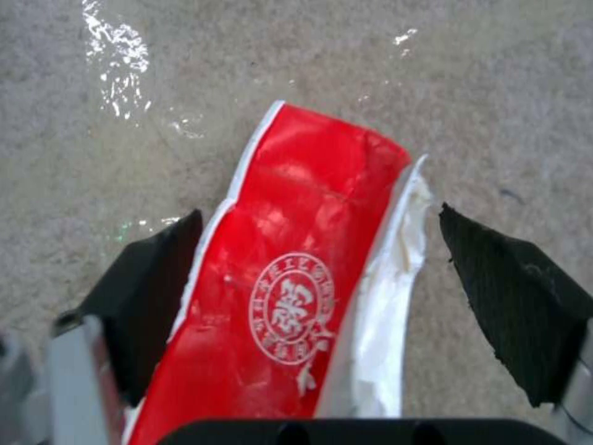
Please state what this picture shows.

The picture shows a crumpled red and white package with a circular printed emblem, lying on a speckled surface between the dark fingers of a gripper.

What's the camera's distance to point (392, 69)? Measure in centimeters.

The picture puts point (392, 69) at a depth of 22.2 centimetres.

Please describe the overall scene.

A worn red and white package printed with a round emblem and East Asian characters lies on a mottled grey-brown surface. Dark gripper fingers are visible on either side of it. Bright reflections appear on the surface in the upper part of the view.

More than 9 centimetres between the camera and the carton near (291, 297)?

Yes.

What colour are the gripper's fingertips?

Black.

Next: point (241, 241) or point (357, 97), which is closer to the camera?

Depth-wise, of point (241, 241) and point (357, 97), the nearer is point (241, 241).

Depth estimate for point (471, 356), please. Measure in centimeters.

Judging by eye, point (471, 356) is 14.1 centimetres from the camera.

